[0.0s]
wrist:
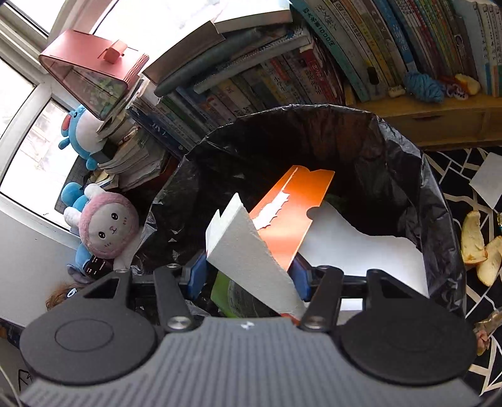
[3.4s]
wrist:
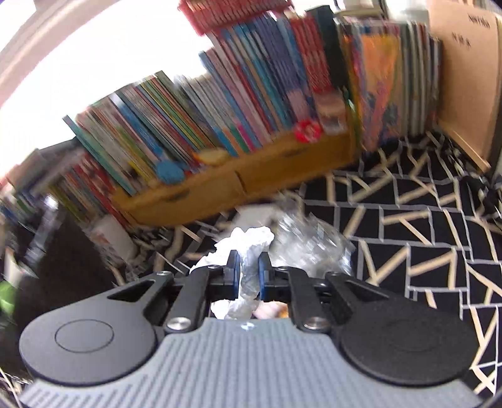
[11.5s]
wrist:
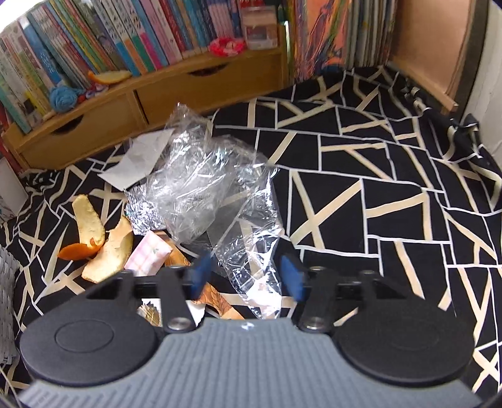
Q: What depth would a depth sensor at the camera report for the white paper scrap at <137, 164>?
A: 11 inches.
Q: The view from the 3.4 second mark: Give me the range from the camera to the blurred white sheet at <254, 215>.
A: 16 inches.
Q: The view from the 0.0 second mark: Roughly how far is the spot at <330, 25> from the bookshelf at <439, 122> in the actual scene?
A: 9 inches.
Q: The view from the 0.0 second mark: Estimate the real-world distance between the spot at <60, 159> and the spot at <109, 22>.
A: 18 inches.
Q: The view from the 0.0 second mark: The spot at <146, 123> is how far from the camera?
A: 15 inches.
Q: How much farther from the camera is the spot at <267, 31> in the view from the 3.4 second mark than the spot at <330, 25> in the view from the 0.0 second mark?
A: 3 inches.
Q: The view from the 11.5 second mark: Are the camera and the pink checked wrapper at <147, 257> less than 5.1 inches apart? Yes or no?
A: No.
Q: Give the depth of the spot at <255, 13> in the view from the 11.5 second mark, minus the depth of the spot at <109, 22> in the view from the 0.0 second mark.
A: -7 inches.
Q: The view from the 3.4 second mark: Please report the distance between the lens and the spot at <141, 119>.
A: 16 inches.
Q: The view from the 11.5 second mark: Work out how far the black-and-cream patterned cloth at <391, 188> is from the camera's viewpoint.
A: 8 inches.
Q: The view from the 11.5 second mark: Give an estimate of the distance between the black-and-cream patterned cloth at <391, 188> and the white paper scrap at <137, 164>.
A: 12 inches.
